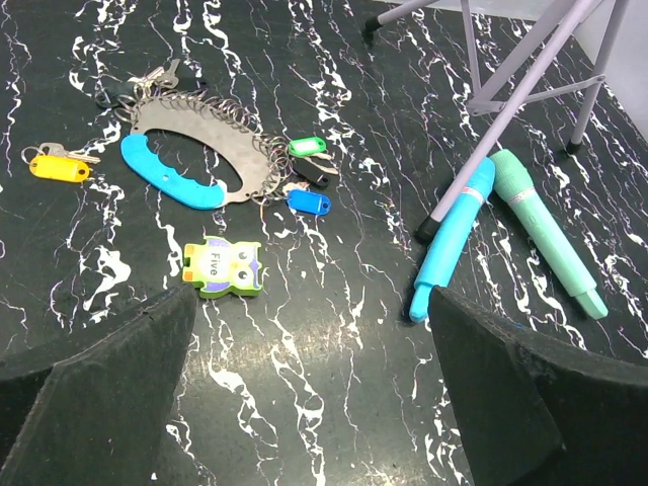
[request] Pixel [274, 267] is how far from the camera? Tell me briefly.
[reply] The range from the camera to pixel [274, 267] is 392 mm.
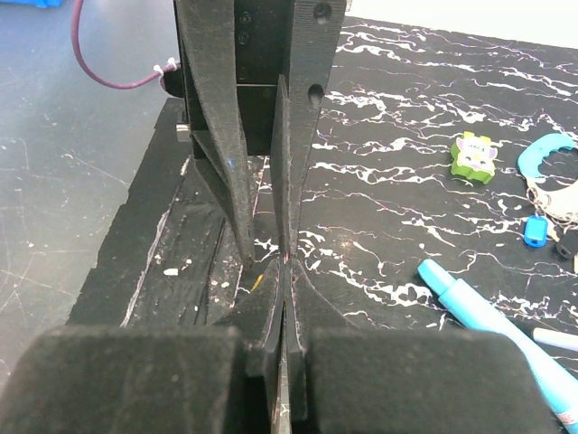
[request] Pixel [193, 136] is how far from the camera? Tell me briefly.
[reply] The range from the camera to pixel [193, 136] is 193 mm.
